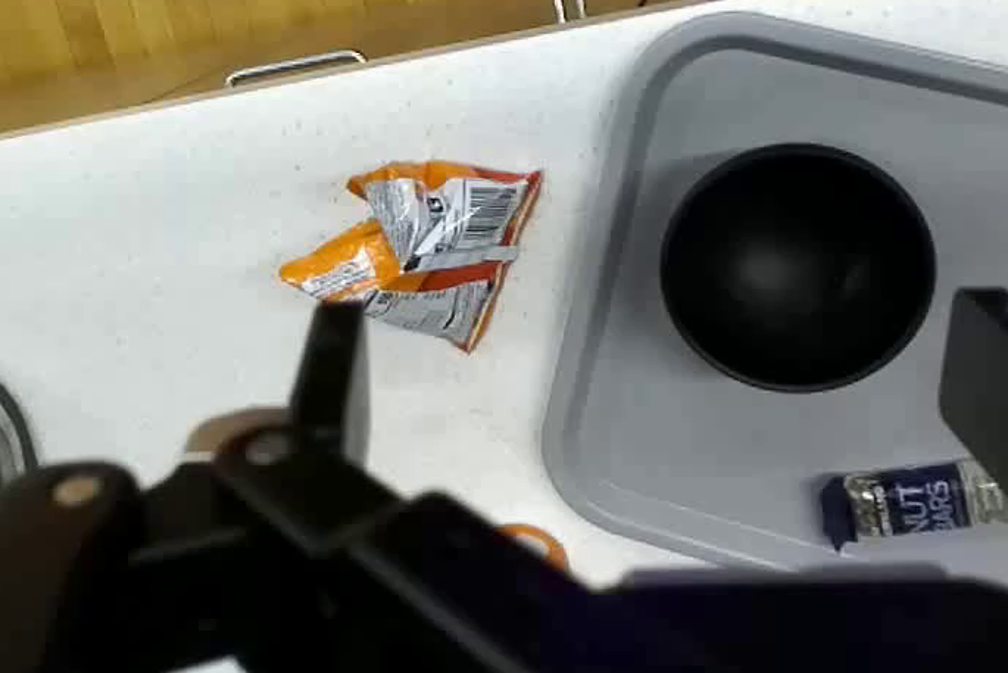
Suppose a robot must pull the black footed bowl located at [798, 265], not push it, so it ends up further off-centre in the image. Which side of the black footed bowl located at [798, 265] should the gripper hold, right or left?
Right
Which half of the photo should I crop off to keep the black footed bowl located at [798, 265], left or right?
Left
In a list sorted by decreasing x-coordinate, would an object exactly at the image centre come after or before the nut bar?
After
